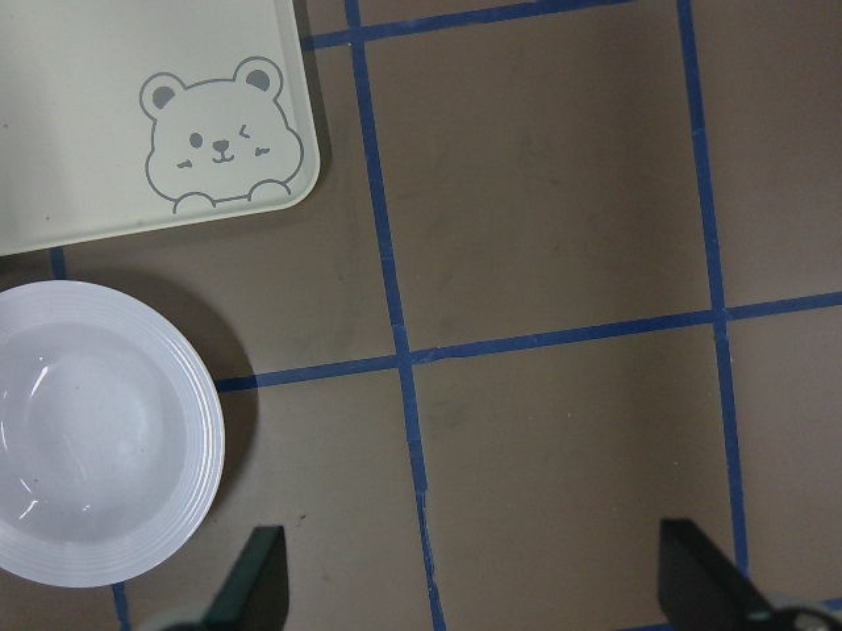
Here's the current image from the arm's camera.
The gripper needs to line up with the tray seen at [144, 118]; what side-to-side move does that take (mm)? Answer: left 216 mm
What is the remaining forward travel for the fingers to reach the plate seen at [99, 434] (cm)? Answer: about 29.7 cm
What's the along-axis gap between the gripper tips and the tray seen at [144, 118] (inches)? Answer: about 12.0 in
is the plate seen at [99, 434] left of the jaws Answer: yes
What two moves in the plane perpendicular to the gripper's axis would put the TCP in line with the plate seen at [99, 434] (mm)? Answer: left 259 mm, down 66 mm
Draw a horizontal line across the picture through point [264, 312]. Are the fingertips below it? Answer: yes
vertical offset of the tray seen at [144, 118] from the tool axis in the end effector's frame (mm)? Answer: up 168 mm
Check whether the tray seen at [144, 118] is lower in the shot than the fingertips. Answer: no
